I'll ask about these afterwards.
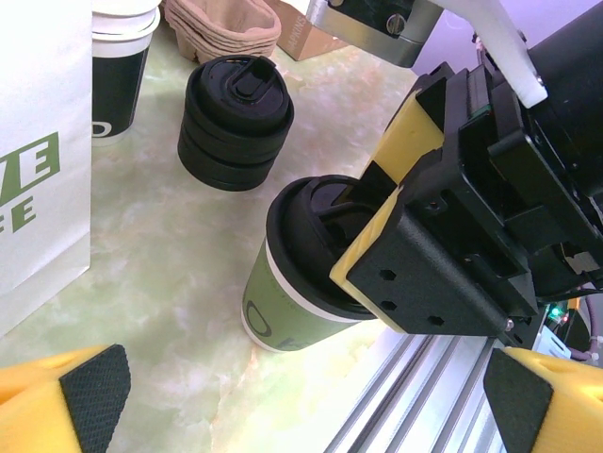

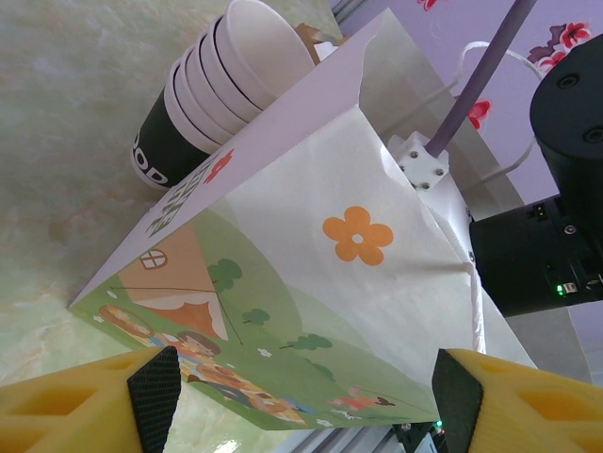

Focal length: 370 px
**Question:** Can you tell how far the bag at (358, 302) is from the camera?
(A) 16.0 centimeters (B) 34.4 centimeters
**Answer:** A

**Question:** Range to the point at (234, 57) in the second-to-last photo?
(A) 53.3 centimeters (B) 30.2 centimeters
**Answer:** B

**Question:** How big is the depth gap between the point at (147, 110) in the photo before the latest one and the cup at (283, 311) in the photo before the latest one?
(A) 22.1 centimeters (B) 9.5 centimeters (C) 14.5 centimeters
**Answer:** C

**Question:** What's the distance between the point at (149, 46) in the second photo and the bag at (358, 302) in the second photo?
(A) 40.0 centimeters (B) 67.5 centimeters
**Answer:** A

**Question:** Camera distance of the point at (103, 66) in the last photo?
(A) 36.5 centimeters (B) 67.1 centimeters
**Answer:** A

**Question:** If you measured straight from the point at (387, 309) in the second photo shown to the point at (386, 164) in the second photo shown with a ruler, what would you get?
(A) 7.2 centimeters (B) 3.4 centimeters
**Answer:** A

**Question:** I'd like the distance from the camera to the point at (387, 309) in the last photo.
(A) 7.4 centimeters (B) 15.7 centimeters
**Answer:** B

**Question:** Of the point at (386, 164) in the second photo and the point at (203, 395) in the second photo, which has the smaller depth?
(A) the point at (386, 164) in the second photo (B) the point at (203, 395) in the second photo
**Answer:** A

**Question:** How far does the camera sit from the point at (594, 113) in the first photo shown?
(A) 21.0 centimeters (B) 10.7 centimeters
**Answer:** B

